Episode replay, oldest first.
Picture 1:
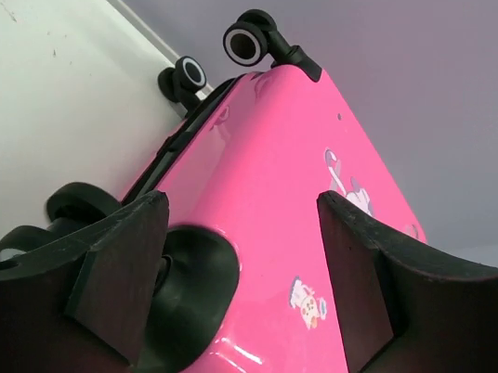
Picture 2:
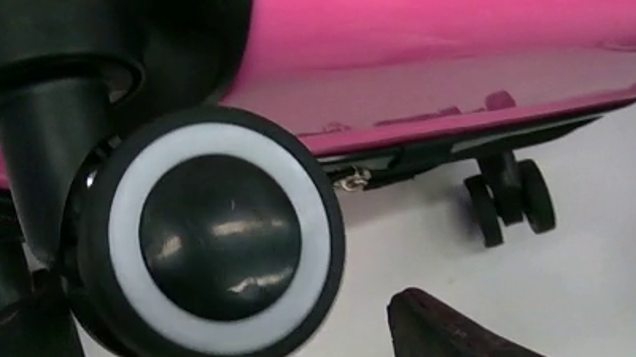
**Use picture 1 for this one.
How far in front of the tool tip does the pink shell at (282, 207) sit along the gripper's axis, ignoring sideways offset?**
Looks like 5.9 centimeters.

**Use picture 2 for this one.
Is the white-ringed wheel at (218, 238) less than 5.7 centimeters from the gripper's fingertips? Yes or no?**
yes

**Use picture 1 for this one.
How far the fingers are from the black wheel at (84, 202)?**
My estimate: 10.5 centimeters.

